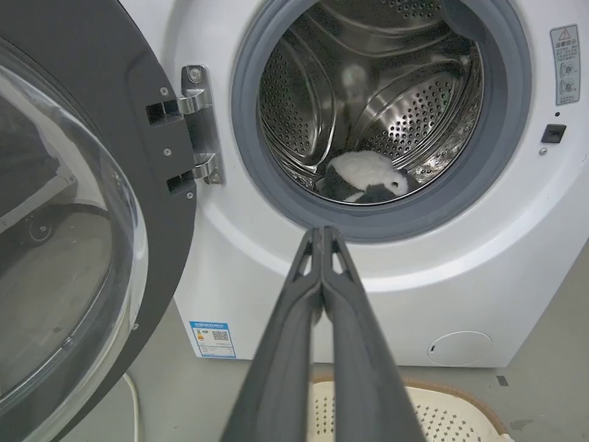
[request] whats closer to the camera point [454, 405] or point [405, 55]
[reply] point [454, 405]
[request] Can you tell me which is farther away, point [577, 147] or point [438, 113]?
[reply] point [438, 113]
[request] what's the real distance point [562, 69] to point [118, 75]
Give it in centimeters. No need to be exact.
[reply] 43
